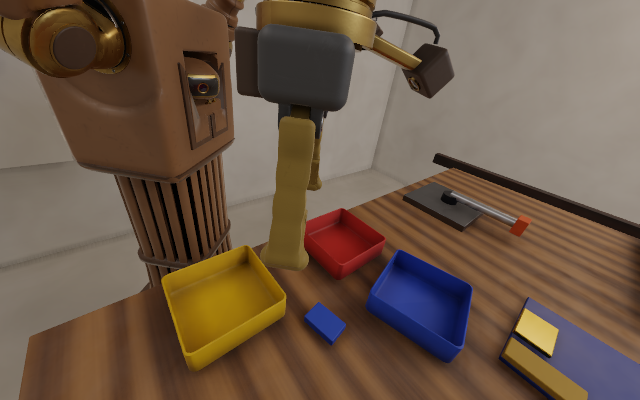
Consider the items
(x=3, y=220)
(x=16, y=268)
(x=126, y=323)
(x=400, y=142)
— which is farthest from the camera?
(x=400, y=142)

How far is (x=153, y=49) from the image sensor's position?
0.40m

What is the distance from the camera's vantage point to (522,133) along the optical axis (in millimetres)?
1796

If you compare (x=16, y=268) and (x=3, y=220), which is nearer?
(x=3, y=220)

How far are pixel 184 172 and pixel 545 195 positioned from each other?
51.31 inches

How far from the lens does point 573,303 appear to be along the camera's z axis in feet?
1.51

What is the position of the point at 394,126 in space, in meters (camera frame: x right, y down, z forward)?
(0.838, -0.827, 2.609)

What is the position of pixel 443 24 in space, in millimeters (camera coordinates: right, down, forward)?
(1070, -1521, 2010)

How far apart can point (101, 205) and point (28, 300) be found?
1.727 feet

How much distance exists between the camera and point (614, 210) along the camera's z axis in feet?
5.06

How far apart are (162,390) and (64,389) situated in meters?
0.11

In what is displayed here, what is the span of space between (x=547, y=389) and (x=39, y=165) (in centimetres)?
191.2

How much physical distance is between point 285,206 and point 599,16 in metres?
2.39

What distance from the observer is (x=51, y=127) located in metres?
1.06

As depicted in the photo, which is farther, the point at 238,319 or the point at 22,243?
the point at 22,243

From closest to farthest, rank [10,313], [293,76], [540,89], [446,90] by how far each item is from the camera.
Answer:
[293,76]
[10,313]
[540,89]
[446,90]

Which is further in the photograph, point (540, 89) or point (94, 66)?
point (540, 89)

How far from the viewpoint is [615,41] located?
4.512ft

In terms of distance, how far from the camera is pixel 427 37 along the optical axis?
2130mm

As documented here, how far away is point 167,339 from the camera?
0.32 metres

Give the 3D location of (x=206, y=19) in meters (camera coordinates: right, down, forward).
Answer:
(-0.255, -0.406, 0.522)

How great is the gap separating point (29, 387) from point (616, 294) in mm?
991

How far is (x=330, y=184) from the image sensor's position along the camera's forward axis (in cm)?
248.2
